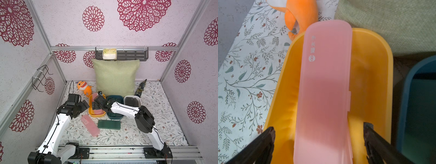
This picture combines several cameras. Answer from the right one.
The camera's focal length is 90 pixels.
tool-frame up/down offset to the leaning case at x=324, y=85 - up by 1.9 centimeters
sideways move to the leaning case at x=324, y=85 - right by 0.7 centimeters
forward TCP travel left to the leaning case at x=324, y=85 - 5.9 centimeters
